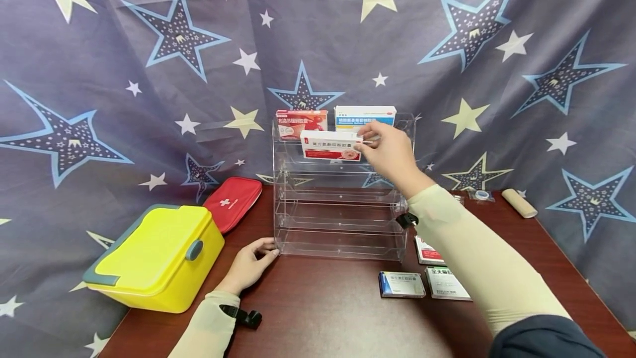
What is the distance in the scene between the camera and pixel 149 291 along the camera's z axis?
1.416 ft

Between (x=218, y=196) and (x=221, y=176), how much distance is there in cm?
9.3

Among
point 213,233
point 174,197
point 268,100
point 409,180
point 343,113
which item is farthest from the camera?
point 174,197

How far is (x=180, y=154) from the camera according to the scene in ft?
2.18

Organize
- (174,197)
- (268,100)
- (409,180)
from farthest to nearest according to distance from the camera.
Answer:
(174,197) → (268,100) → (409,180)

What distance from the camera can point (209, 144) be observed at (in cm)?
72.5

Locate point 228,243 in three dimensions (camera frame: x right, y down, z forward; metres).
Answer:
(-0.265, 0.198, 0.668)

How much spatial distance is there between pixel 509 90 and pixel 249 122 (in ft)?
2.14

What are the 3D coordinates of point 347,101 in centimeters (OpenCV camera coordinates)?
(5.8, -21.3, 59.6)

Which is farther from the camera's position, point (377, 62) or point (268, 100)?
point (268, 100)

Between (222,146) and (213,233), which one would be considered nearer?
(213,233)

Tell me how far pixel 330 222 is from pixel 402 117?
0.38 metres

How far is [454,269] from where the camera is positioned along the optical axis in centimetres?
36.6

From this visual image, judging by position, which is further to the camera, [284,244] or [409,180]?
[284,244]

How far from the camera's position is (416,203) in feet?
1.29

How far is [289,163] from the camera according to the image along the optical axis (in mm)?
743

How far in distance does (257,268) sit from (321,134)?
355mm

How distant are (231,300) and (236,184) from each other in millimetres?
420

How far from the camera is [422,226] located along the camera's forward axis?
0.40 meters

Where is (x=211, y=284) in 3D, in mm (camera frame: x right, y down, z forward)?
(-266, 276, 567)

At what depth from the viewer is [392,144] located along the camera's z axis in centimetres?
42.4

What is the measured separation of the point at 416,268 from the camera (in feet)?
1.89

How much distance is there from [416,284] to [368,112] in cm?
41.8
